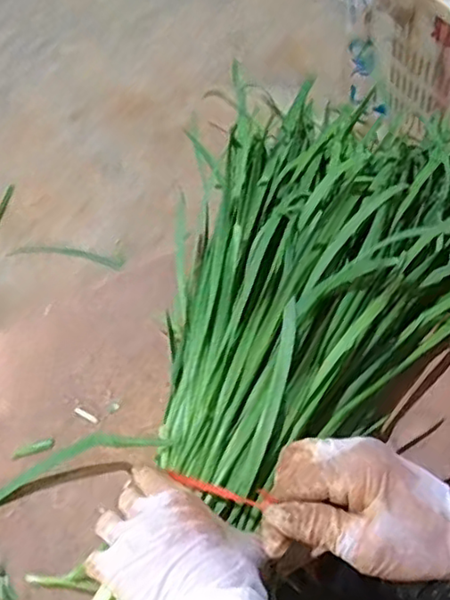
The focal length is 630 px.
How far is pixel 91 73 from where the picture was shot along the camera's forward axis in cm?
107.8

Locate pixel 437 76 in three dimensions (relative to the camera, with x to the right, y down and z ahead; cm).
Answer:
(24.5, -25.8, 72.0)

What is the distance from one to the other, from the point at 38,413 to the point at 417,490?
336 mm

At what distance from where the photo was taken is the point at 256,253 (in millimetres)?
499

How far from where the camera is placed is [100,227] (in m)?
0.957

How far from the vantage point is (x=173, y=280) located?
571mm

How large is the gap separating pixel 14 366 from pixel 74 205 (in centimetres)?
46.6

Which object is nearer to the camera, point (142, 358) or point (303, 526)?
point (303, 526)

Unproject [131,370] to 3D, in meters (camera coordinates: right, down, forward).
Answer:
(-0.077, 0.060, 0.548)

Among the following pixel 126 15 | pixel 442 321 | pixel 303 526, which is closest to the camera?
pixel 303 526

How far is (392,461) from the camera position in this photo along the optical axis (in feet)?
1.069

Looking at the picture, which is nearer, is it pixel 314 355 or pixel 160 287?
pixel 314 355

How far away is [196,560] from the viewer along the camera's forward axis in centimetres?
35.4

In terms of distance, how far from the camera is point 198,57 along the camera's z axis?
1.058m

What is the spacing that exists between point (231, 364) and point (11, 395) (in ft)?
0.681

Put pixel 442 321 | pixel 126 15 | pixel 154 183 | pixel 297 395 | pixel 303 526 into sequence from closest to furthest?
pixel 303 526, pixel 297 395, pixel 442 321, pixel 154 183, pixel 126 15

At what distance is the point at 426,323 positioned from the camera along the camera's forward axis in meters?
0.497

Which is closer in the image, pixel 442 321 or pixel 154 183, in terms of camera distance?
pixel 442 321

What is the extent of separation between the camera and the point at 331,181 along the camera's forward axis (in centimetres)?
55.2

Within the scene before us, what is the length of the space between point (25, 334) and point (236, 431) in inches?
9.37

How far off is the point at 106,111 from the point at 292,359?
718 mm

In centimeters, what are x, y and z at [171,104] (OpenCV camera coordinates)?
(-8.0, -30.4, 102.5)

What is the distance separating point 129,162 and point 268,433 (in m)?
0.661
